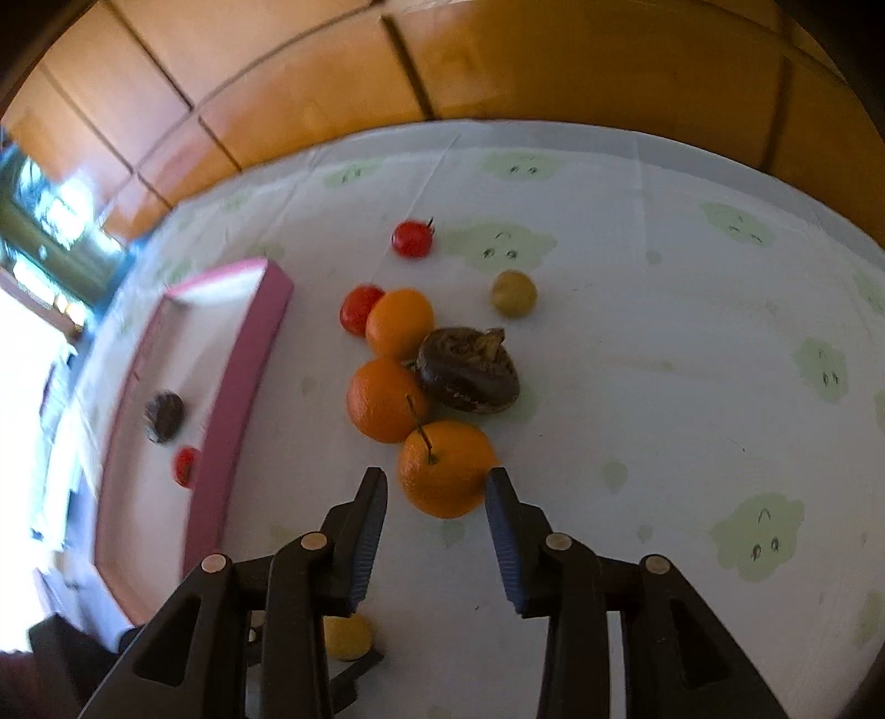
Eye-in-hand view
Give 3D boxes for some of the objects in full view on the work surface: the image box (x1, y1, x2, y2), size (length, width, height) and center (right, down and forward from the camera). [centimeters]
yellow round fruit: [491, 270, 538, 317], [2.1, 1.9, 1.9], [3.7, -3.2, 17.2] cm

